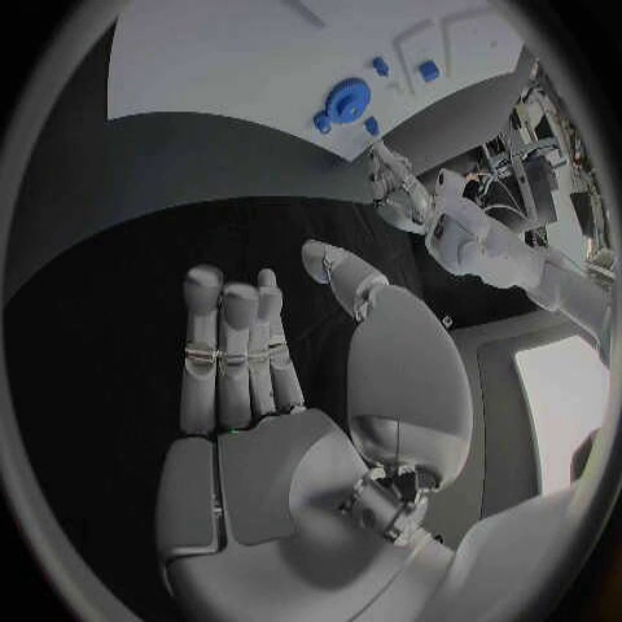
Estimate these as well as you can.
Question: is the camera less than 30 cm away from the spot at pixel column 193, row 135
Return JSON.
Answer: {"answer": true}

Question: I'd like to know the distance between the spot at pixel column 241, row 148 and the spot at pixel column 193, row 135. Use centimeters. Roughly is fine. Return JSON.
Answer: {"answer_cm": 7}

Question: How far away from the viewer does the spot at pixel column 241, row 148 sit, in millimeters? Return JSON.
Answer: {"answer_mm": 183}

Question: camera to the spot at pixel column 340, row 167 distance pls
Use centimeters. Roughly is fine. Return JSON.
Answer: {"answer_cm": 35}

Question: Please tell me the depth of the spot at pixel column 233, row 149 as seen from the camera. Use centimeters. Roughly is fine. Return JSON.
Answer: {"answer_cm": 18}

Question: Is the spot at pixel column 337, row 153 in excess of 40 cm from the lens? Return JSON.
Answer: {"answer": false}

